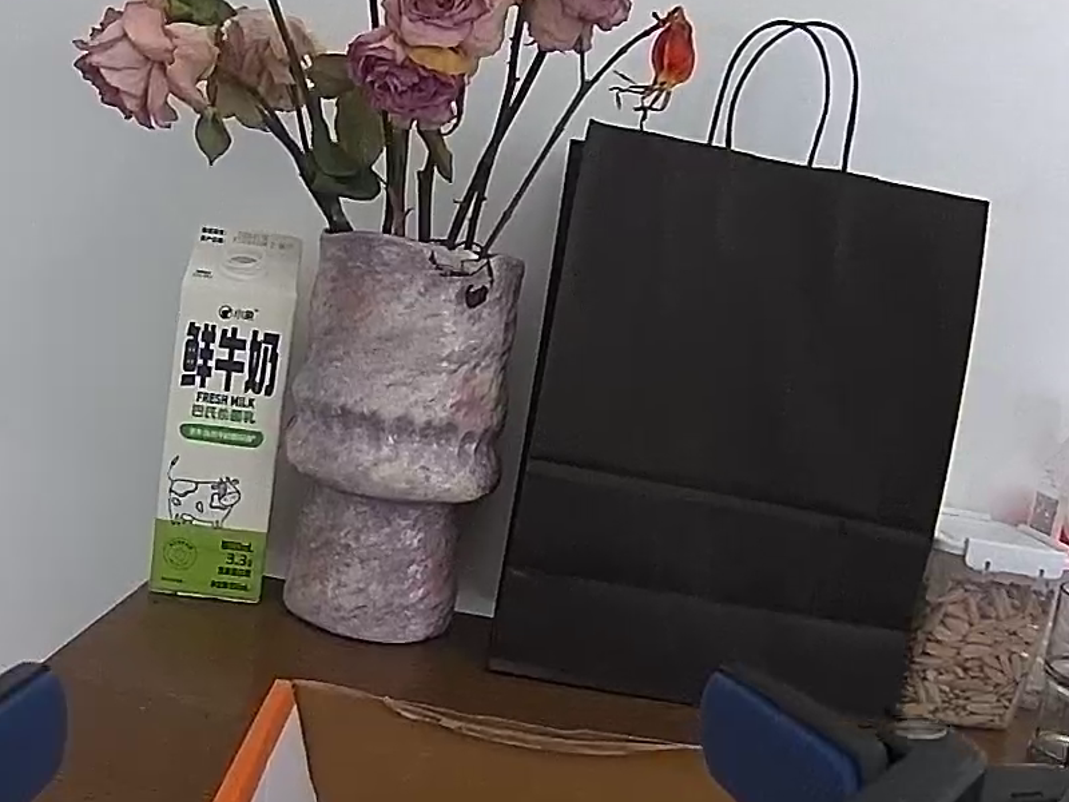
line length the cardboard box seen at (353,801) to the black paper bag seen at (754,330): 35.2 cm.
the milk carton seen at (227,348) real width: 6.9 cm.
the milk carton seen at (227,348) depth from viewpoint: 60.6 cm.
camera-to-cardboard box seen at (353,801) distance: 36.2 cm.
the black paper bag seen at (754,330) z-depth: 54.8 cm.
